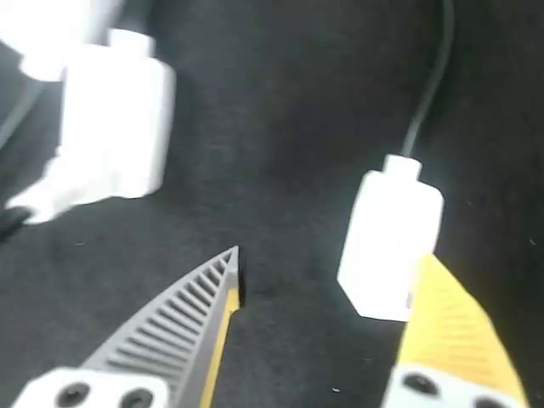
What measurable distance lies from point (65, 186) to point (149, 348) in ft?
0.18

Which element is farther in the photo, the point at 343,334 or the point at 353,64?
the point at 343,334

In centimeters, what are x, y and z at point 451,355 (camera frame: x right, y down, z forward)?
(4.1, 3.4, 8.3)

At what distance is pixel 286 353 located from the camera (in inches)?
6.60

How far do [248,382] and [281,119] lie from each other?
114 millimetres

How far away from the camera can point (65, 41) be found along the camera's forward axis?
126 mm

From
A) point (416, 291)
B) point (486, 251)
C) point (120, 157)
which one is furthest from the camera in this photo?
point (486, 251)

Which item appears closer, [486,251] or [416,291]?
[416,291]

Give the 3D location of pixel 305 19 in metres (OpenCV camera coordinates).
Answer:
(0.015, -0.064, 0.139)

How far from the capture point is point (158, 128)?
14.1 centimetres

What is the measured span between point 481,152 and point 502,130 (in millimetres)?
11

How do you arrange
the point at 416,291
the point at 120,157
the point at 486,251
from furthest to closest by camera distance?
the point at 486,251 > the point at 120,157 > the point at 416,291

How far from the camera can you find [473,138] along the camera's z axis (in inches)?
5.78

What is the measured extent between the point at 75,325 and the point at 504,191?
7.27 inches

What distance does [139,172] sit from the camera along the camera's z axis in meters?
0.14

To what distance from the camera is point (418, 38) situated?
13.9cm

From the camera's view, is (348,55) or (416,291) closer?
(416,291)

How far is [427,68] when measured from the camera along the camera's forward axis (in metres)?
0.14

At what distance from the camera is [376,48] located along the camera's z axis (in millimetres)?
140

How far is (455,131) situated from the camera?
0.480 ft

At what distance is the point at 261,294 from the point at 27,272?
0.323 ft

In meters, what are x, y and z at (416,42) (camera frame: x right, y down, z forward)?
(0.055, -0.056, 0.140)

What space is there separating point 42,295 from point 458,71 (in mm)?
188
